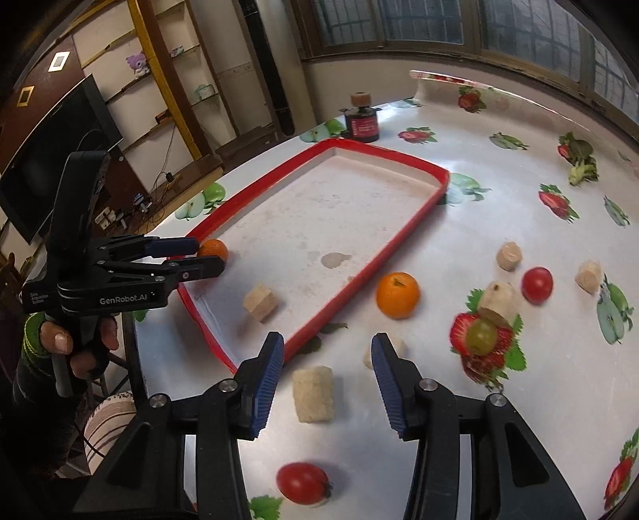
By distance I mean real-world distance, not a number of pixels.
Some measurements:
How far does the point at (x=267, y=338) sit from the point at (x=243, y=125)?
226.0 cm.

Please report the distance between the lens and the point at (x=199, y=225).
27.6 cm.

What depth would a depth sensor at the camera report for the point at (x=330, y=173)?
33.1 cm.

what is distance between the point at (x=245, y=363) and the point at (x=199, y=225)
24.4 cm.

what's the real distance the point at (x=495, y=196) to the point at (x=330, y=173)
23.0 cm.

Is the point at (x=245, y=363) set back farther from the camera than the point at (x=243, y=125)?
No.

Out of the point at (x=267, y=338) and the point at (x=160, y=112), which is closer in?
The point at (x=267, y=338).

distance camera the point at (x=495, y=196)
24.8 cm.

